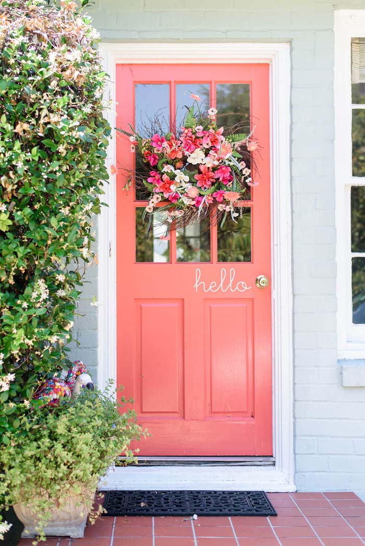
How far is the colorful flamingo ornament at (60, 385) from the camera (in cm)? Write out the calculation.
Edge pixels: (34, 396), (91, 378)
True span: about 28.7 cm
Span in the image = sqrt((91 - 34)^2 + (396 - 378)^2) = 60 px
Focal length: about 550 px
Distance = focal length * true span / span in the image = 550 * 28.7 / 60 = 263.1 cm
